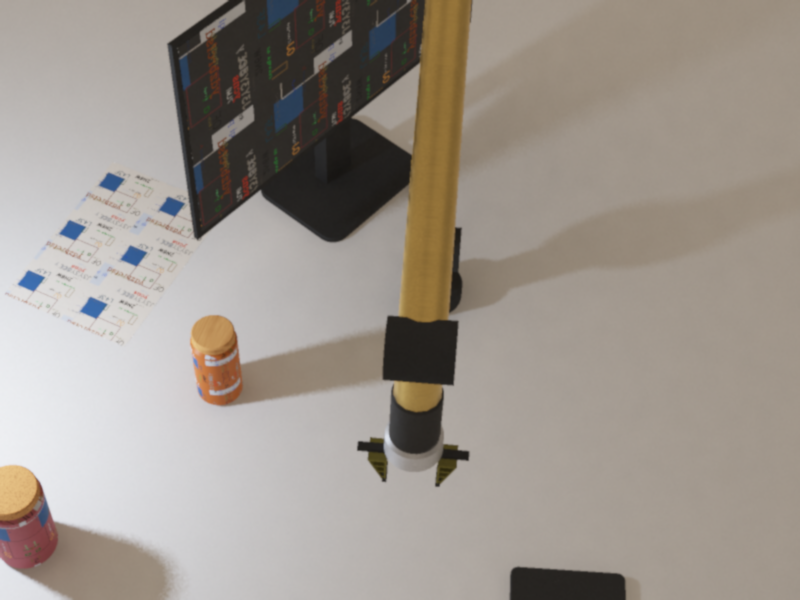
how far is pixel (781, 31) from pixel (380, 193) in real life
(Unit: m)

Approximately 0.79 m

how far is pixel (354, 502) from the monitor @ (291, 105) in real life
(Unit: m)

Approximately 0.57 m

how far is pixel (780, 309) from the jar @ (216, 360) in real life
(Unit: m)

Approximately 0.85 m

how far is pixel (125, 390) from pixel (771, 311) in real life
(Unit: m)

Approximately 0.96 m

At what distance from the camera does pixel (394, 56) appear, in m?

Approximately 2.33 m

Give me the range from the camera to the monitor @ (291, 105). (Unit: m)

Approximately 2.18 m

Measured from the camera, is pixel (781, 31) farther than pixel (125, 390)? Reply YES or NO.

YES

